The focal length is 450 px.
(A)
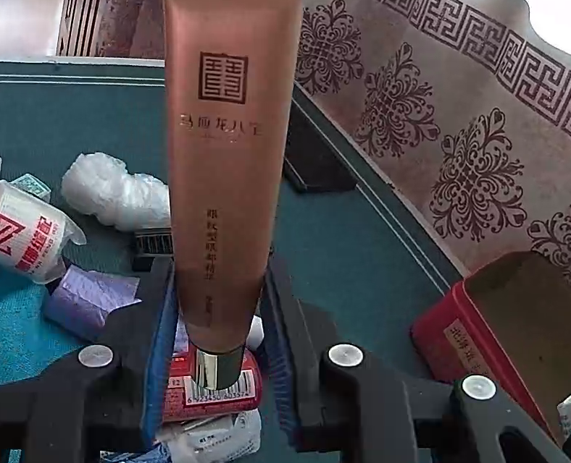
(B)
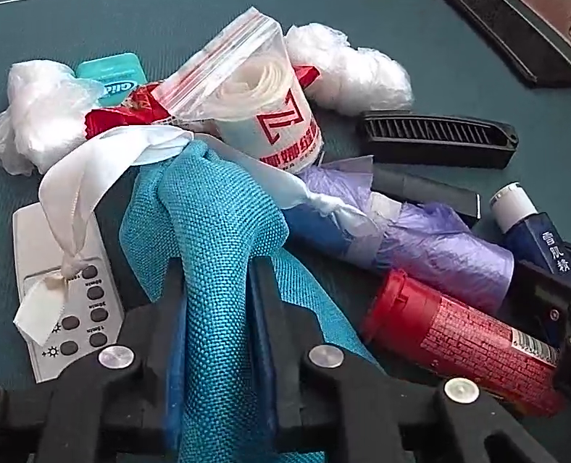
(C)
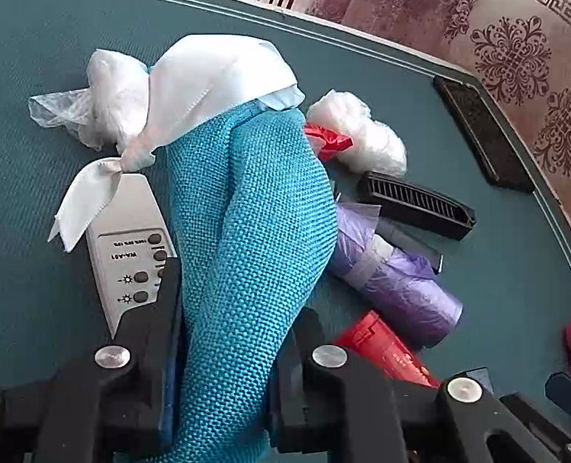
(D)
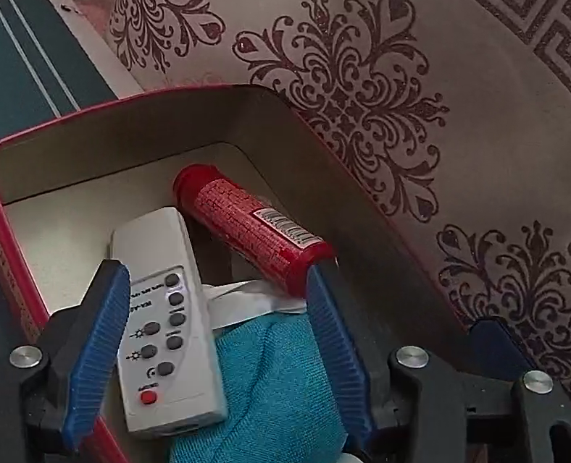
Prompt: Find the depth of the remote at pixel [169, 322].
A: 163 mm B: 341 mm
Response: A

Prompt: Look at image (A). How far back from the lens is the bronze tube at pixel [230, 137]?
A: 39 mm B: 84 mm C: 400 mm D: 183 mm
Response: B

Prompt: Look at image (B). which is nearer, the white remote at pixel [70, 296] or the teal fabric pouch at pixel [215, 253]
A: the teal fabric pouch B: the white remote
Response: A

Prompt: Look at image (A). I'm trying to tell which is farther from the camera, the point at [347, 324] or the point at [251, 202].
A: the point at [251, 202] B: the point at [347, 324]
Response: B

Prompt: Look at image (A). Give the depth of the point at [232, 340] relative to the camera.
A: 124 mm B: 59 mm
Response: A

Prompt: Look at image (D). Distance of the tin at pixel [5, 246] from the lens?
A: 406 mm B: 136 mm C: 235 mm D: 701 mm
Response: B

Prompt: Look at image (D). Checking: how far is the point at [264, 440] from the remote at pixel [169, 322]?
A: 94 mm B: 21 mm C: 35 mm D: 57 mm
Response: D

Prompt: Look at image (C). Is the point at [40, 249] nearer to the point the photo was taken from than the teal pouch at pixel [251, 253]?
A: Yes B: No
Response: B

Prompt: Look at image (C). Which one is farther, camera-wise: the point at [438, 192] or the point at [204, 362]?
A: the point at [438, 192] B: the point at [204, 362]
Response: A

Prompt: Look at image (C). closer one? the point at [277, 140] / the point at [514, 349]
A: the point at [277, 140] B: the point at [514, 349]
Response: A

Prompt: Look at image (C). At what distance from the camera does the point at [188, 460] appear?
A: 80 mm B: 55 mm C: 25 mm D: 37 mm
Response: A

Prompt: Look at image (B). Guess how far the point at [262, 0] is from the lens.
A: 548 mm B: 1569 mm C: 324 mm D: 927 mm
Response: C

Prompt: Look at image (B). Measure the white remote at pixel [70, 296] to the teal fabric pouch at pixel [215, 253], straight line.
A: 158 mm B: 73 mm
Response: B

